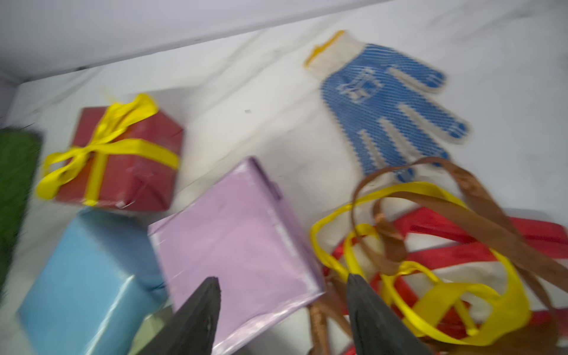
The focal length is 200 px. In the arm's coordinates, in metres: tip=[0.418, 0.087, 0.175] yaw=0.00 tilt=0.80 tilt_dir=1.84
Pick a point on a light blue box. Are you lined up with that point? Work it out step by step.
Light blue box: at (95, 291)
Spot straight below the gripper: (306, 266)
Offset right in the picture ≈ -0.233 m
Offset up in the picture ≈ -0.033 m
Picture right, in the arm's axes = (cos(yaw), sin(yaw)) = (cos(0.00), sin(0.00)) = (1.000, 0.000)
Picture up, in the arm's axes = (-sin(yaw), cos(yaw)) = (0.000, 1.000)
Move = offset right × picture right + offset up × picture up = -0.233 × (1.000, 0.000) + (-0.033) × (0.000, 1.000) = (-0.233, -0.033) m
Goal = tip + move = (0.418, 0.087) + (-0.233, -0.033) = (0.185, 0.054) m
Length of the move = √((-0.233)² + (-0.033)²) = 0.235 m
Lined up (within 0.02 m)? 0.235 ≥ 0.02, so no
